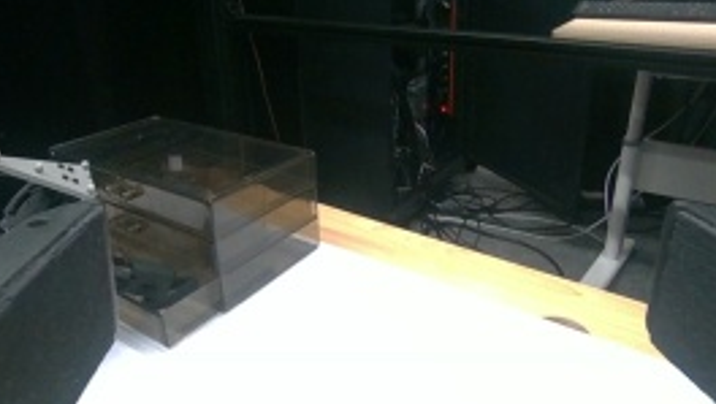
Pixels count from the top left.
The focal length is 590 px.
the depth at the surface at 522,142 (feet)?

Roughly 6.6 ft.

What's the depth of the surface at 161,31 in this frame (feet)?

Its depth is about 4.3 ft.

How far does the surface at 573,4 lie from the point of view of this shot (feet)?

It's roughly 5.8 ft from the lens.

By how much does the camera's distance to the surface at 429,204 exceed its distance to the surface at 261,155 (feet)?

About 5.3 ft.

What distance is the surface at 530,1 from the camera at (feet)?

Estimated at 6.2 ft.

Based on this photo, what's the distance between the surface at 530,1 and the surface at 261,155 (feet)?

It's about 5.2 ft.

